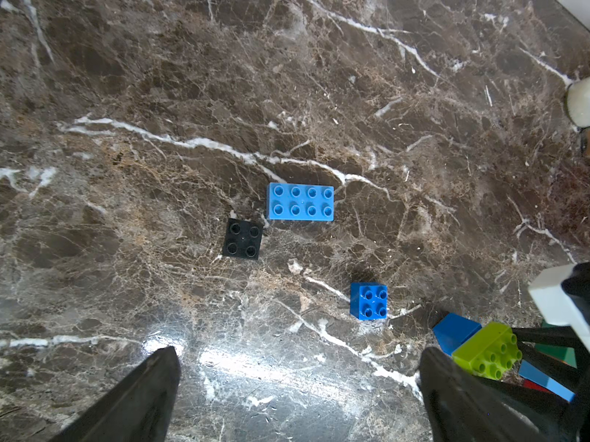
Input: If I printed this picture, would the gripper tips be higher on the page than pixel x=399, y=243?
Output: No.
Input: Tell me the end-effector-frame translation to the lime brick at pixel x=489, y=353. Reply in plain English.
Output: Using the gripper's own axes, the move from the fingertips to the lime brick at pixel x=489, y=353 is 7.2 inches right, 4.7 inches down and 3.6 inches forward.
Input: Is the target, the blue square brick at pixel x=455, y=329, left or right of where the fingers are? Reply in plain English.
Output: From what I can see, right.
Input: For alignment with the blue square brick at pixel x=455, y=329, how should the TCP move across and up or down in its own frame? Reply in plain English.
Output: The alignment correction needed for the blue square brick at pixel x=455, y=329 in the gripper frame is 7.0 inches right and 5.3 inches down.
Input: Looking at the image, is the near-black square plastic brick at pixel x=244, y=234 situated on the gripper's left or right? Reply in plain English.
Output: Should be left.
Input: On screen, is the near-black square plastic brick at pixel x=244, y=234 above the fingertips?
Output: Yes.
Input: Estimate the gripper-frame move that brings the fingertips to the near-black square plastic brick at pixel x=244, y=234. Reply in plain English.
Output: Move 1.8 inches left, 0.8 inches down and 5.1 inches forward.
